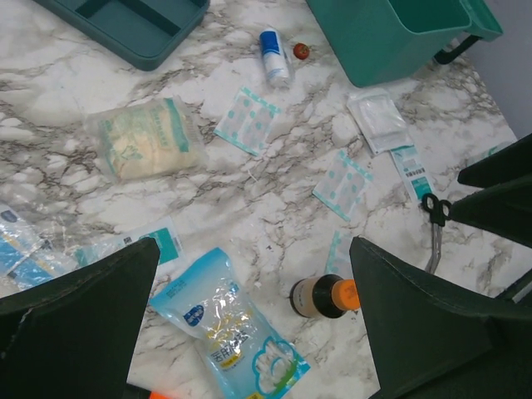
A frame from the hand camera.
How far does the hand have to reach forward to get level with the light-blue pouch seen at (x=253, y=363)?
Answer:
0.2 inches.
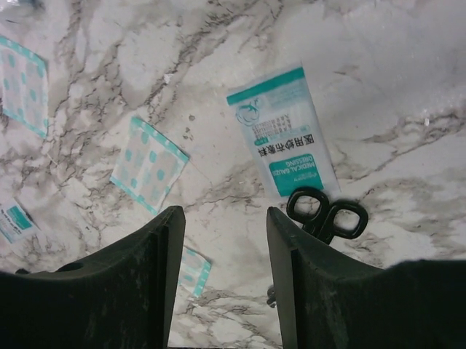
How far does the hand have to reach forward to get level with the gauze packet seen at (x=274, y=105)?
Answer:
3.7 inches.
